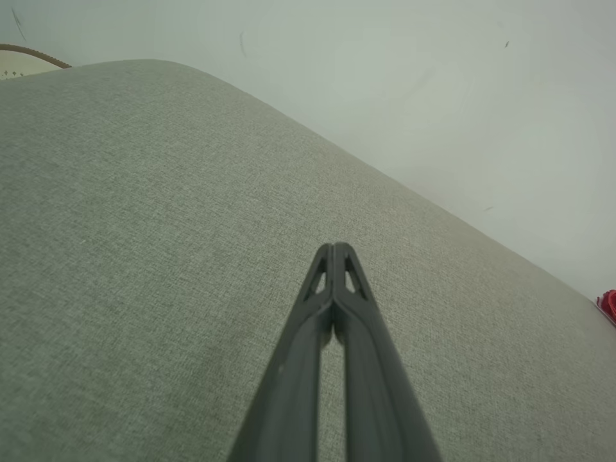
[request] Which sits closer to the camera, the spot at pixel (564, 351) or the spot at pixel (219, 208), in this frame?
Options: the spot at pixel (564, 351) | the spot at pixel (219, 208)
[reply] the spot at pixel (219, 208)
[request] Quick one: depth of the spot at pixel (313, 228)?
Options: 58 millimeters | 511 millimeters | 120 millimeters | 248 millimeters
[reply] 248 millimeters
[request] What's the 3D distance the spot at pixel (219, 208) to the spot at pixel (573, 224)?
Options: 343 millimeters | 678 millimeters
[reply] 678 millimeters
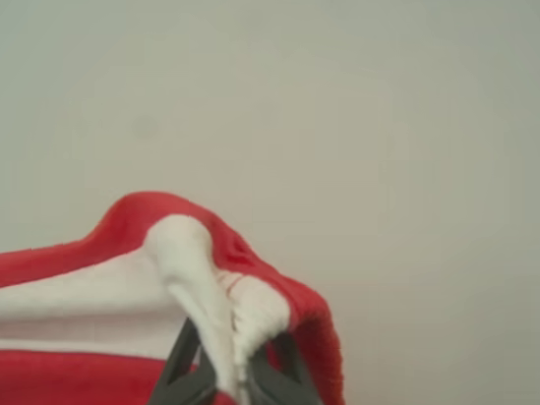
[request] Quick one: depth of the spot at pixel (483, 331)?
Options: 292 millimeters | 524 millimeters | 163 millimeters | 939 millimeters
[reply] 292 millimeters
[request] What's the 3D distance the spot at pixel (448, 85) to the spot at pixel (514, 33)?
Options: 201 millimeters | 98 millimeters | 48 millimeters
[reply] 48 millimeters
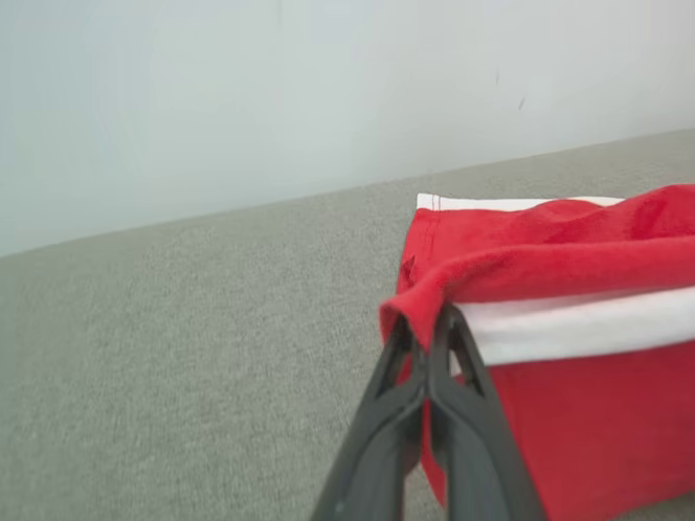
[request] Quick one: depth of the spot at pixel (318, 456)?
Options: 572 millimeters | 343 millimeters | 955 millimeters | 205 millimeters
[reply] 205 millimeters
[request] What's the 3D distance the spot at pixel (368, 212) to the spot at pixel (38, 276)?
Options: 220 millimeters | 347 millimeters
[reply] 220 millimeters
